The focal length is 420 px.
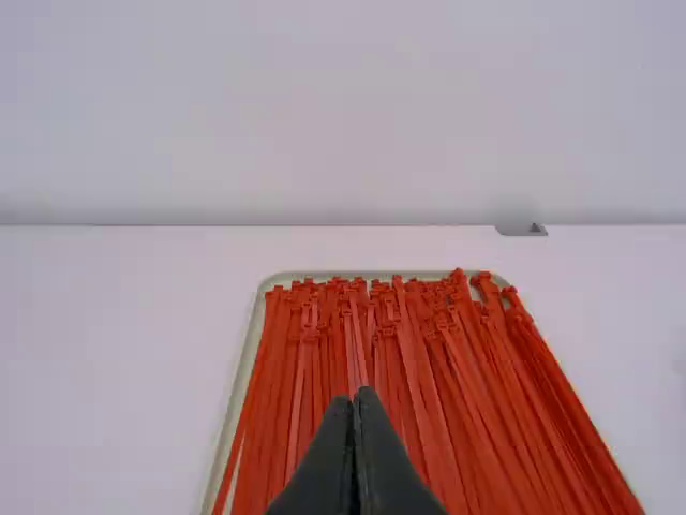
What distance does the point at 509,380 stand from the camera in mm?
324

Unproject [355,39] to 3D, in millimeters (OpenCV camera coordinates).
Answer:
(3, -257, 481)

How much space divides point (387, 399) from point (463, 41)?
0.412 meters

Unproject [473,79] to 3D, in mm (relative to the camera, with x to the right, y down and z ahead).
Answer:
(147, -221, 507)

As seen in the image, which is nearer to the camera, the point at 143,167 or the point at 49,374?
the point at 49,374

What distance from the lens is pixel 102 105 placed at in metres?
0.503

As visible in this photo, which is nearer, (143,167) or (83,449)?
(83,449)

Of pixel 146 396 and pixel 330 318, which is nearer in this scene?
pixel 146 396

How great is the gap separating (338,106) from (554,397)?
0.397m

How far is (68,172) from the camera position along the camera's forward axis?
0.543 meters

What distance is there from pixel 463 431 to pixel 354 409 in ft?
0.787

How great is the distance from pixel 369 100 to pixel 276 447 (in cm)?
40.6

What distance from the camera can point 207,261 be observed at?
1.608 feet

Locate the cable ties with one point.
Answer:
(429,387)

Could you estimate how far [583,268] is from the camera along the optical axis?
1.613 feet

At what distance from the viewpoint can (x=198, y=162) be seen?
0.545 m

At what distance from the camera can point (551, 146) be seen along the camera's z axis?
551 millimetres

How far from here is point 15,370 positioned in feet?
1.127
